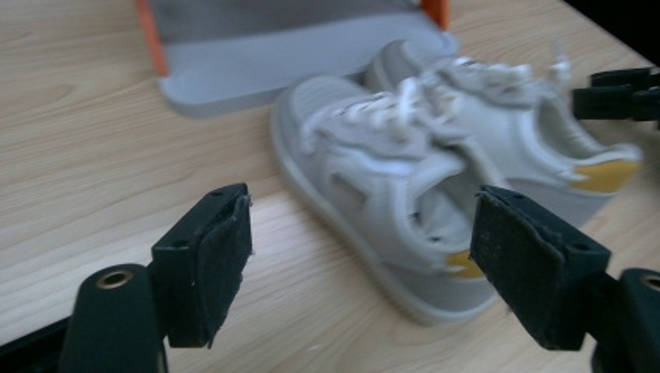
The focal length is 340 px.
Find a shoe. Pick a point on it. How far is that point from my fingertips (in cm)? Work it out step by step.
Where the fingertips would meet: pixel (360, 206), depth ≈ 11.2 cm
Shoe: pixel (388, 170), depth ≈ 14.7 cm
Ahead = object depth - fingertip depth = 14.7 - 11.2 = 3.5 cm
Right of the fingertips ≈ 1.5 cm
Down from the fingertips ≈ -1.4 cm
Straight-line distance = sqrt(ahead^2 + right^2 + down^2) = sqrt(3.5^2 + 1.5^2 + (-1.4)^2) = 4.1 cm
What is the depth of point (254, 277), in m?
0.17
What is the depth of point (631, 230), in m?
0.23
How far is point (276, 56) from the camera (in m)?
0.25
